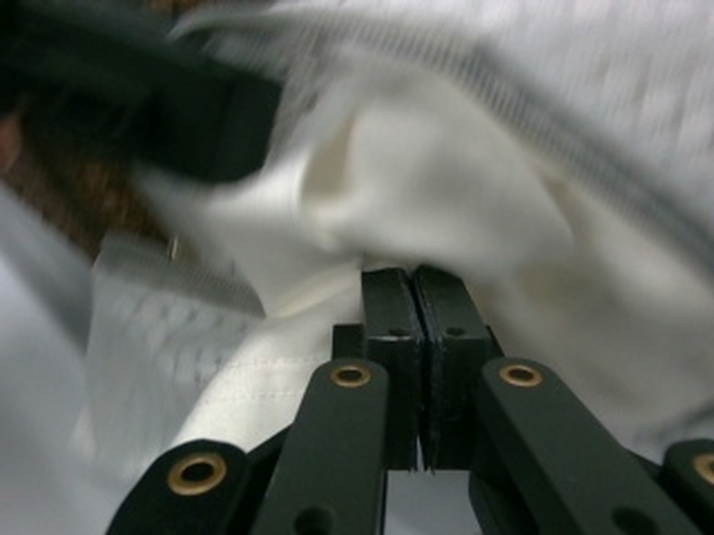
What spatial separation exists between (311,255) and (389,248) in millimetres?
19

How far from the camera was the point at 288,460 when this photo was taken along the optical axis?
0.055 metres

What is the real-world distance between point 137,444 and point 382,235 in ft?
0.421

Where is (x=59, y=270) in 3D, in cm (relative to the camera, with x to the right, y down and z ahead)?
(-15.7, 0.2, 25.7)

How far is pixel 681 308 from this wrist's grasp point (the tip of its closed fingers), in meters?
0.066

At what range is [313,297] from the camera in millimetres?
118

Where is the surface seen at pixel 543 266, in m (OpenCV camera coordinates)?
(0.038, 0.000, 0.100)

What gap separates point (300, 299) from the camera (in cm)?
12.0

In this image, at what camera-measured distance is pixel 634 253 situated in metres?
0.113

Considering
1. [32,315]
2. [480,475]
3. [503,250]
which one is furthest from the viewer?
[32,315]

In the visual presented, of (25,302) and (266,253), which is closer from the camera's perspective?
(266,253)

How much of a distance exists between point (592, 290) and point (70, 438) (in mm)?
187

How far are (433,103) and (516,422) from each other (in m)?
0.059

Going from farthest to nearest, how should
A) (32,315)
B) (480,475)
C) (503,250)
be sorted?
1. (32,315)
2. (503,250)
3. (480,475)

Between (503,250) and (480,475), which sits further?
(503,250)

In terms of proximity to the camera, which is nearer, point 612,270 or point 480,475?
point 480,475

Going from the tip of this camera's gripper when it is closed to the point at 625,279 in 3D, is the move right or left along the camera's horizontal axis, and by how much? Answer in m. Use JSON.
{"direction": "right", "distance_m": 0.054}

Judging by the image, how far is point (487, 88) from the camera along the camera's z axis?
0.102 metres

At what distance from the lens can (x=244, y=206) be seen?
0.102 metres

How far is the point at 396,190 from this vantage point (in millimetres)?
96

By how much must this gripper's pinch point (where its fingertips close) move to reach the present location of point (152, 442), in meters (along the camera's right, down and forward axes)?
(-0.081, 0.055, 0.057)

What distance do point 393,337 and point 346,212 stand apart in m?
0.032

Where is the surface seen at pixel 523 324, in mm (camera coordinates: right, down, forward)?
(37, 13, 106)

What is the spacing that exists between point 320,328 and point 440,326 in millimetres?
33

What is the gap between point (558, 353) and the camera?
4.25 inches

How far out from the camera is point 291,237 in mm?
106

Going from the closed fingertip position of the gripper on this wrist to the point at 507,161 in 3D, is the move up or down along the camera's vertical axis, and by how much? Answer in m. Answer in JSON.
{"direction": "up", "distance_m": 0.026}
